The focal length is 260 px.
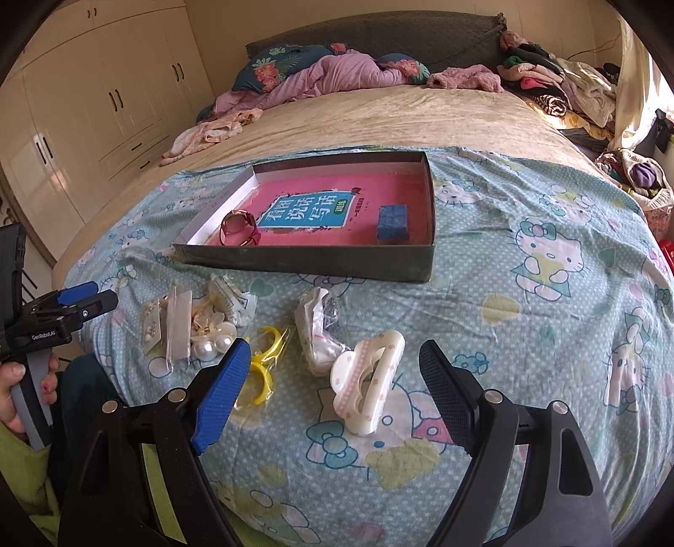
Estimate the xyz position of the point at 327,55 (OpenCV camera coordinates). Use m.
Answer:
(-0.042, -1.316, 1.123)

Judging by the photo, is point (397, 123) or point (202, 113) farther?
point (202, 113)

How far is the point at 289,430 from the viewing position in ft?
0.53

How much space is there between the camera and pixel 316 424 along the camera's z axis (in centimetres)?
16.2

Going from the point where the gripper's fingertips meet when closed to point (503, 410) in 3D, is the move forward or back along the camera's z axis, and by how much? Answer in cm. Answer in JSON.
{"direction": "back", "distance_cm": 7.0}

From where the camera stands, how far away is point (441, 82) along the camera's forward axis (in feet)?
3.14

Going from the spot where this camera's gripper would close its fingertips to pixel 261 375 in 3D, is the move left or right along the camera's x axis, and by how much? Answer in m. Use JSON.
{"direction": "left", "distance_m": 0.058}

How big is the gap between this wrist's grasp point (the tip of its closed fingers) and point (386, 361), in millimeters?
51

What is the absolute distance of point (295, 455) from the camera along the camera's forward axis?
0.481 ft

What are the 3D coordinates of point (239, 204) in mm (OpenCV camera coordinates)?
(-159, -120, 398)

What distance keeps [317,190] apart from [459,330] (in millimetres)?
283

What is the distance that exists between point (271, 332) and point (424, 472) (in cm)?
16.6

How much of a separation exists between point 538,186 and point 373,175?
10.78 inches

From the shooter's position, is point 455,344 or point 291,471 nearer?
point 291,471

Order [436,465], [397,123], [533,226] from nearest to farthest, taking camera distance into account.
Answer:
[436,465], [533,226], [397,123]

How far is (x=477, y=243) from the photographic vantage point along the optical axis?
0.23m

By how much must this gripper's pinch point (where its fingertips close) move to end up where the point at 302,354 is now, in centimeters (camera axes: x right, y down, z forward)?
(-2.7, 2.7, 7.3)

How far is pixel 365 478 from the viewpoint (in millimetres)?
128

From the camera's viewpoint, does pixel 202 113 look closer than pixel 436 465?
No

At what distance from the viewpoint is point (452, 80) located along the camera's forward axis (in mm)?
957

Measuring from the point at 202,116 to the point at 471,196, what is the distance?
1.60 metres

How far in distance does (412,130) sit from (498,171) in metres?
0.28

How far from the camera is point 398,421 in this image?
0.15m

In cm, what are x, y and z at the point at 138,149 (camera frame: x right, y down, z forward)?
(-175.6, -114.2, 160.8)

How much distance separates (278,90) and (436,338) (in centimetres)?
159.3

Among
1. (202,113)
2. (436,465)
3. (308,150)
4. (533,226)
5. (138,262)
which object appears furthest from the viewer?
(202,113)

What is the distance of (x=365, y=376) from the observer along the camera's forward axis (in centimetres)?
16.0
